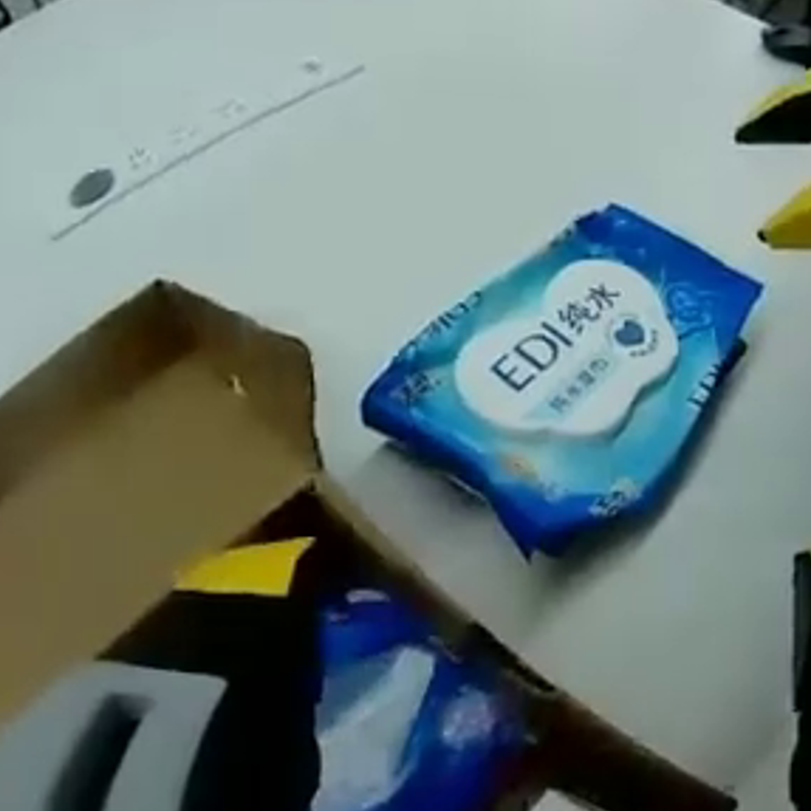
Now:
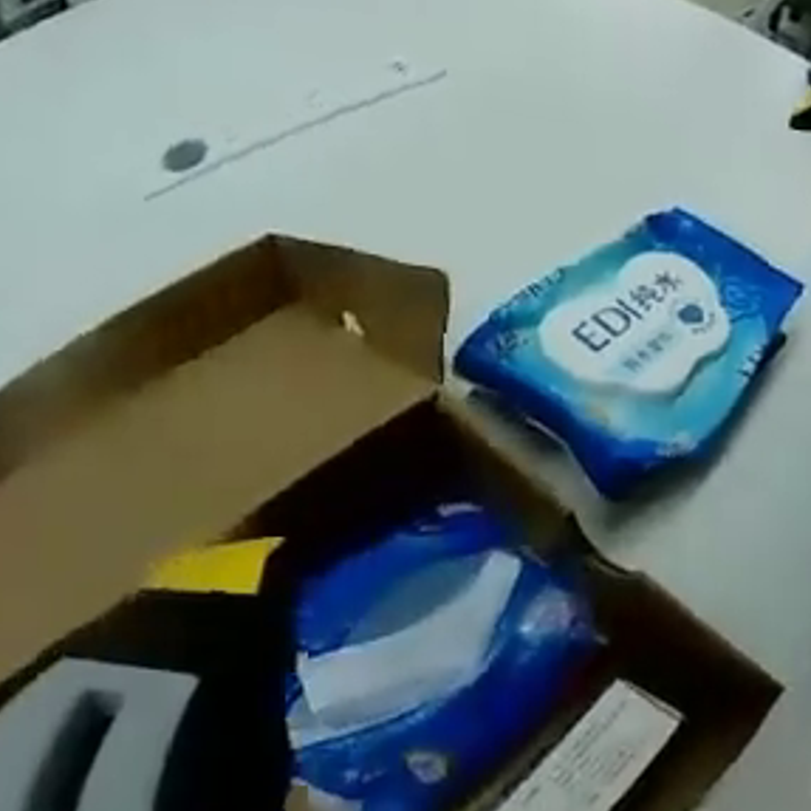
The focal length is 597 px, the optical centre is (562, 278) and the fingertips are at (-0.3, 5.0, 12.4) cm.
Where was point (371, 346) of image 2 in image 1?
[256, 413]
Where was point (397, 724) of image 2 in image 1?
out of view
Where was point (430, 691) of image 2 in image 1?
[348, 805]
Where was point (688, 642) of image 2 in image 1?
[621, 761]
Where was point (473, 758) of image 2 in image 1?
out of view
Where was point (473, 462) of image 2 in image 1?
[366, 554]
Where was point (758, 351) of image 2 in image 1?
[712, 373]
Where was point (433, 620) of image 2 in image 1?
[345, 727]
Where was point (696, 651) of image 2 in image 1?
[632, 768]
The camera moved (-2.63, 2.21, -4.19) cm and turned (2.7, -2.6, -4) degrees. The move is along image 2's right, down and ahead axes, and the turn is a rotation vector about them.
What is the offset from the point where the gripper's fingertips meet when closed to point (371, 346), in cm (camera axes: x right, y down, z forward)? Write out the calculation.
Match in image 1: (256, 413)
Lens distortion: too large to triangulate
Depth: about 23.6 cm
Right of the camera: about -7.8 cm
Down from the camera: about 2.8 cm
Offset = (right, down, depth) - fingertips = (-7.8, 2.8, 23.6) - (-0.3, 5.0, 12.4) = (-7.5, -2.2, 11.2) cm
Between the fingers? no
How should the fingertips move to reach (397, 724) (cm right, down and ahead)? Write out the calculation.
Match in image 1: out of view, so can't triangulate
Depth: about 13.9 cm
Right of the camera: about -5.0 cm
Down from the camera: about 13.6 cm
Offset = (right, down, depth) - fingertips = (-5.0, 13.6, 13.9) - (-0.3, 5.0, 12.4) = (-4.7, 8.6, 1.5) cm
Between the fingers? no
